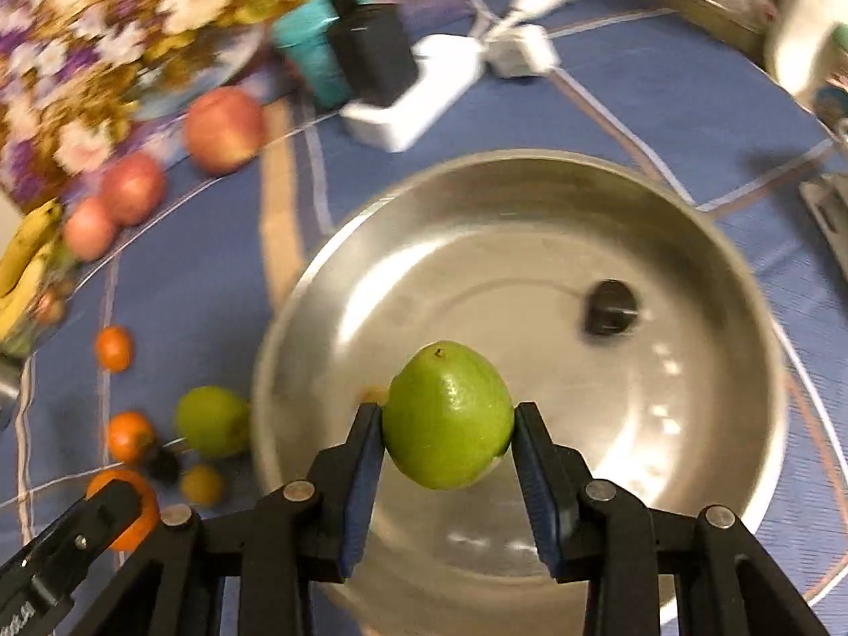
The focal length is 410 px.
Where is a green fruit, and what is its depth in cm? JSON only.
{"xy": [447, 412], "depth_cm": 9.7}
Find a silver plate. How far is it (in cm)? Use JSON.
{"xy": [484, 252], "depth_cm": 21.5}
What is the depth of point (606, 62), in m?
0.27
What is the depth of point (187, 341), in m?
0.24
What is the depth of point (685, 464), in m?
0.15
